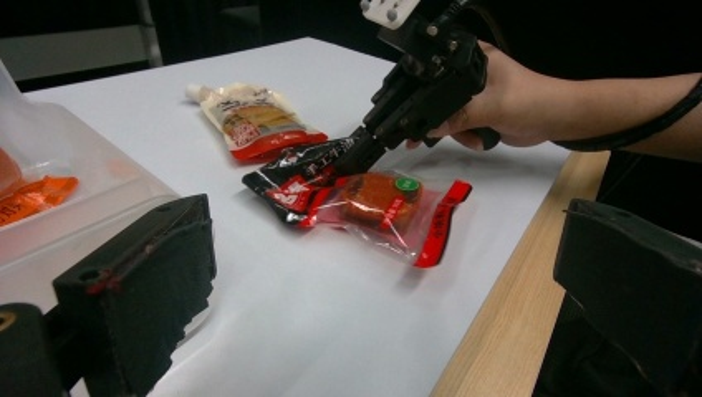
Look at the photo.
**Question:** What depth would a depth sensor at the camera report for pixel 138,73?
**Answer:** Roughly 454 mm from the viewpoint.

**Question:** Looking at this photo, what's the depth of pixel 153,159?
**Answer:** Around 309 mm.

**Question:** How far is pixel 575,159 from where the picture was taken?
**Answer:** 420 mm from the camera.

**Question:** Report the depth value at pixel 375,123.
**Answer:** Maybe 293 mm.

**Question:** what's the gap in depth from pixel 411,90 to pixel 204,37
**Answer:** 1968 mm, approximately.

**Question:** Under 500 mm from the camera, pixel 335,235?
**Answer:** Yes

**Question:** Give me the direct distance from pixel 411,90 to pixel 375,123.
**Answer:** I get 39 mm.

